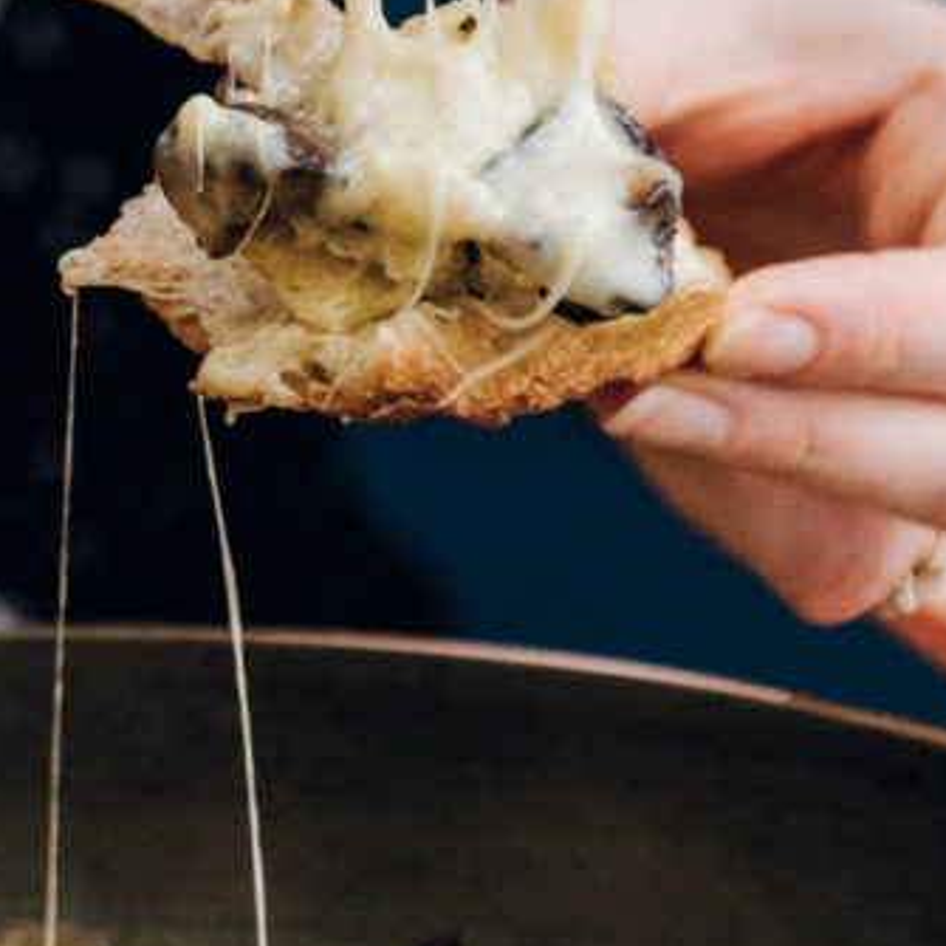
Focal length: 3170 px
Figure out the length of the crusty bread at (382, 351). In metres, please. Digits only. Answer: 0.082
